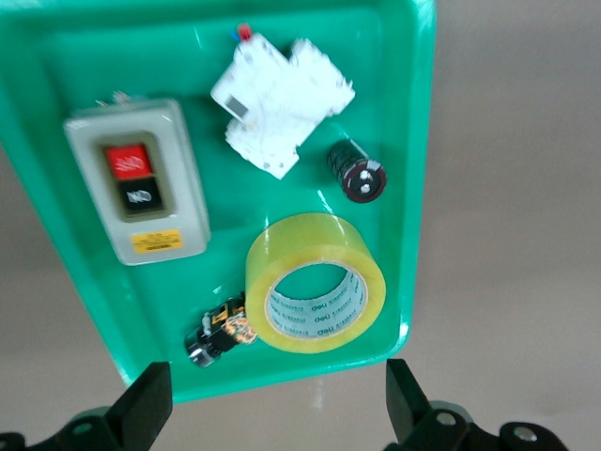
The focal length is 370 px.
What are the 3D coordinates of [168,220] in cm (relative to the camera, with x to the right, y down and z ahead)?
(-8.4, -0.6, 22.5)

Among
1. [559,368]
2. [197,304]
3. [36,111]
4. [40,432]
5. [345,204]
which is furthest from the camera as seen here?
[559,368]

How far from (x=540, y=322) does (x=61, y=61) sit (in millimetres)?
508

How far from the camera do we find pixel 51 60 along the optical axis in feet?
0.71

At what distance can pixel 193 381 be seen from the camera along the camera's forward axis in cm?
34.5

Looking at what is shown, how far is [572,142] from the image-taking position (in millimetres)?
303

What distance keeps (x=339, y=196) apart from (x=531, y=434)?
0.720 feet

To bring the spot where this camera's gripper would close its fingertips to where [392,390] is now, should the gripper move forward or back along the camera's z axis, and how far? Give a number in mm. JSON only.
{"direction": "back", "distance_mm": 26}

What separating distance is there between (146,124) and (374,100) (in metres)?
0.15

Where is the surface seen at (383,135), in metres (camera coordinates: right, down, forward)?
(0.060, -0.070, 0.271)

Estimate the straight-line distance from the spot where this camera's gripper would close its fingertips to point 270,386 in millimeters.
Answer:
256

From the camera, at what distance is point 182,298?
31.8 centimetres

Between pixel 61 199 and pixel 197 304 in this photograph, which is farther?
pixel 197 304

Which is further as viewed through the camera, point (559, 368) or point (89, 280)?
point (559, 368)

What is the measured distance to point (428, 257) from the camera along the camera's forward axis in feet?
1.12

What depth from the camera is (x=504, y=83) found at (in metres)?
0.27

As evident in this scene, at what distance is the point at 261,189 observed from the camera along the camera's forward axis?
0.28 metres

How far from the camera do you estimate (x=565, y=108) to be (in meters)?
0.29

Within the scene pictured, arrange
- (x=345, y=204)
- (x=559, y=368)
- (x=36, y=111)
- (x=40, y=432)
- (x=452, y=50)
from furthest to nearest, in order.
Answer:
(x=559, y=368), (x=40, y=432), (x=345, y=204), (x=452, y=50), (x=36, y=111)

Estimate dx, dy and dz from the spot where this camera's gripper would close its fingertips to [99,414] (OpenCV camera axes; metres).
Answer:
(-0.057, -0.001, -0.046)

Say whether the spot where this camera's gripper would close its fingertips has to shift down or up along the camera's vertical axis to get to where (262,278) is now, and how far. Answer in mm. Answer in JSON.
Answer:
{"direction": "up", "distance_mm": 27}

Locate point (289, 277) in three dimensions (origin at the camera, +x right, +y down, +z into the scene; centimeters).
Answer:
(-1.2, 4.3, 32.7)

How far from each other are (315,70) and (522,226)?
0.25 m

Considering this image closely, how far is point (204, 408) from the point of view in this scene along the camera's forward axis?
0.39 m

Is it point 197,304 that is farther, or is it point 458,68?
point 197,304

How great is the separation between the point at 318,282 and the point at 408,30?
0.21 m

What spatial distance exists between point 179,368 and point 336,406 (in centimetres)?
19.4
